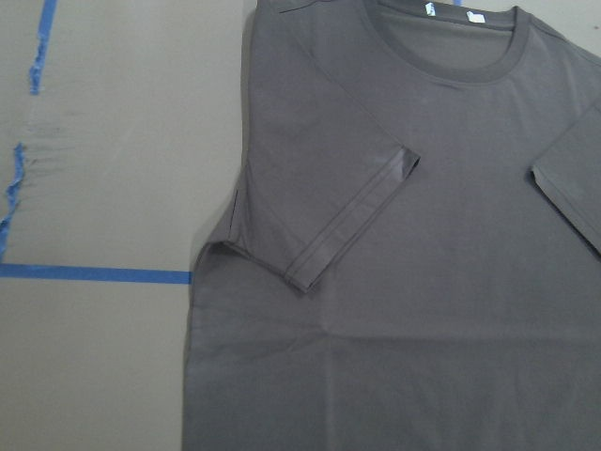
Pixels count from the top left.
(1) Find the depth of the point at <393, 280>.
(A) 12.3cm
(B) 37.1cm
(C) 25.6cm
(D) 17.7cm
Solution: (B)
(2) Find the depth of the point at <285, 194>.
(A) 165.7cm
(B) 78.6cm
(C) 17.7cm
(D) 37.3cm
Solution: (D)
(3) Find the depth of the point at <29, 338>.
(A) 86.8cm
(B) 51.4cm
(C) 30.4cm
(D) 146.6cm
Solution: (C)
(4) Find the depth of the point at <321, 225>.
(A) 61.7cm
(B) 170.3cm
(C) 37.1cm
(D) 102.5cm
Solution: (C)
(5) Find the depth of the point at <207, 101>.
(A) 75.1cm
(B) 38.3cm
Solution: (B)
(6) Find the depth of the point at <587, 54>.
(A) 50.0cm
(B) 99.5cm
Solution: (A)
